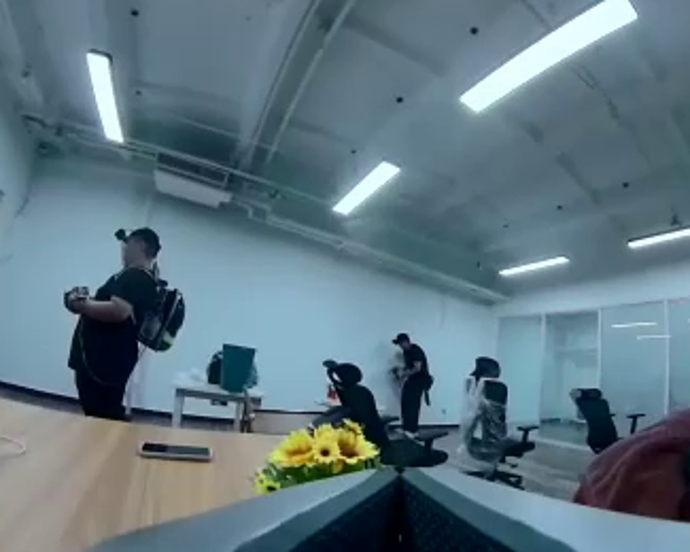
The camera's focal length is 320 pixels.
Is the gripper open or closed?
It cannot be determined clearly.
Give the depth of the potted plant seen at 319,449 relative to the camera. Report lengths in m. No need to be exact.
0.4 m
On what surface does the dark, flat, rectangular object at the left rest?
On the wooden table.
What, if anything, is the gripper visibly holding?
Nothing visible.
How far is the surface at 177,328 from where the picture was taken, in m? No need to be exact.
2.0 m
